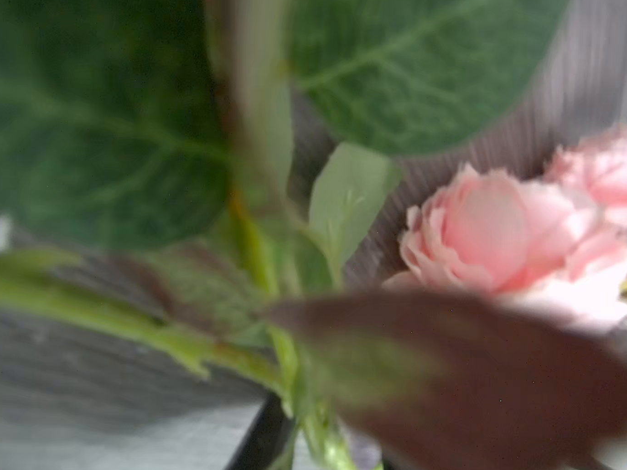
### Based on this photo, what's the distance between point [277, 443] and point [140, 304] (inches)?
1.6 inches

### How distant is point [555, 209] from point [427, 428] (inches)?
2.6 inches

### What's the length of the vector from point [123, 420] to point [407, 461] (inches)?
2.5 inches

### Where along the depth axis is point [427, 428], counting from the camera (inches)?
2.5 inches

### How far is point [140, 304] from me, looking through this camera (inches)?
2.5 inches

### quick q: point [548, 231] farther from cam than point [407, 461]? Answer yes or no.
yes

